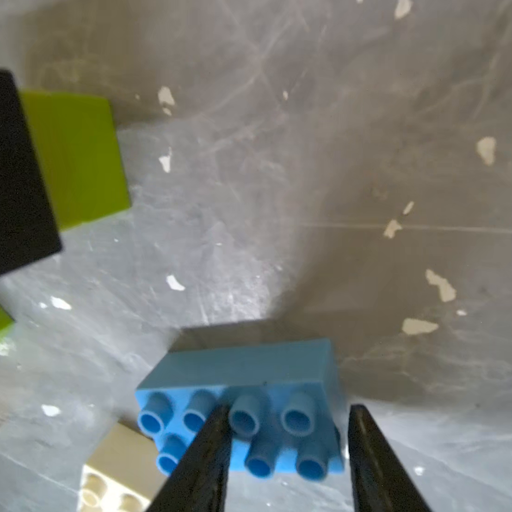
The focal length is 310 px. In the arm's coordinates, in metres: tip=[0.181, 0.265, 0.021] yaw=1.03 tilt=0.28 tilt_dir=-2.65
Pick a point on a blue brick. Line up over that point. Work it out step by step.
Blue brick: pixel (243, 389)
Going straight down, the gripper lands at: (286, 422)
Gap right in the image ~ -0.011 m
Gap up in the image ~ 0.013 m
Image right, in the arm's axes = (cos(yaw), sin(yaw)) = (cos(1.03), sin(1.03)) = (0.515, 0.857)
Image up, in the arm's axes = (-sin(yaw), cos(yaw)) = (-0.857, 0.515)
Move = gap right * image right + gap up * image up = -0.011 * (0.515, 0.857) + 0.013 * (-0.857, 0.515) = (-0.017, -0.003) m
Goal = tip + move = (0.181, 0.265) + (-0.017, -0.003) = (0.164, 0.262) m
Distance to move = sqrt((-0.017)**2 + (-0.003)**2) = 0.017 m
Lined up before the move (within 0.02 m)? 0.017 < 0.02, so yes
